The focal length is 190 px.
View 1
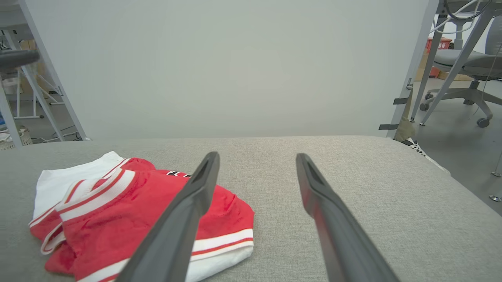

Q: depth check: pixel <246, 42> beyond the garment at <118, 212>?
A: yes
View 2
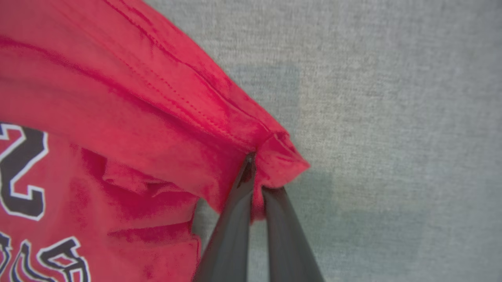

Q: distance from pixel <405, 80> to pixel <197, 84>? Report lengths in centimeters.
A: around 9.6 centimetres
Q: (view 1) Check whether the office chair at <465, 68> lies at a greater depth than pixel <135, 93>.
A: yes
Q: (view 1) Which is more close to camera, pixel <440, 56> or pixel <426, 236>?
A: pixel <426, 236>
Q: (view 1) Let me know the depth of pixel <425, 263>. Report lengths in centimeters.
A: around 19.5 centimetres
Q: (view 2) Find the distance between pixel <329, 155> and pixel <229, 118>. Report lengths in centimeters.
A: around 5.2 centimetres
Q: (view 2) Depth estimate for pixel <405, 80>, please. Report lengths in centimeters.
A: around 8.6 centimetres
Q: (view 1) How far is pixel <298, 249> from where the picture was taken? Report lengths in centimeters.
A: around 21.2 centimetres
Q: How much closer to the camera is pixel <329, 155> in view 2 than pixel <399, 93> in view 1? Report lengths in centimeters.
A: 51.4 centimetres
